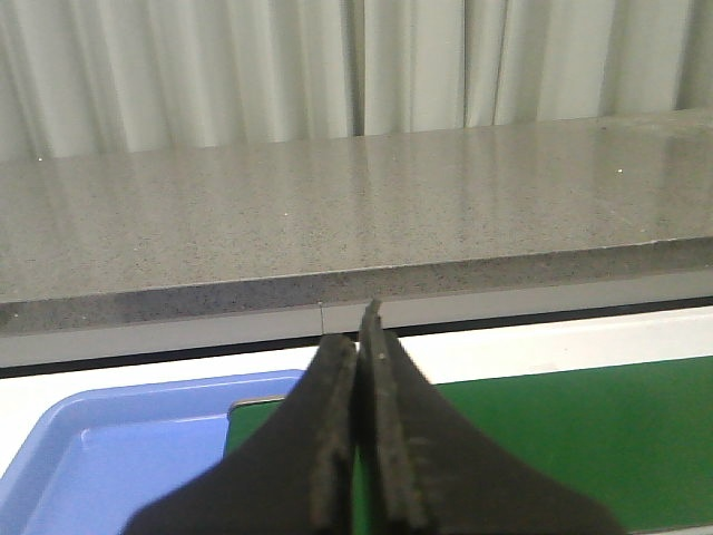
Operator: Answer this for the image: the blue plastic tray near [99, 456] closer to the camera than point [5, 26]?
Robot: Yes
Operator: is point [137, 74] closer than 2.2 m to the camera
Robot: Yes
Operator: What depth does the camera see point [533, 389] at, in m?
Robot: It's roughly 0.441 m from the lens.
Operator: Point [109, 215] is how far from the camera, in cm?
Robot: It's about 81.8 cm away.
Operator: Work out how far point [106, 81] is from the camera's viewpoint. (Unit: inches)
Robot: Point [106, 81] sits about 44.3 in away.
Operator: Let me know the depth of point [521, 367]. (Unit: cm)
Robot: Approximately 57.9 cm.
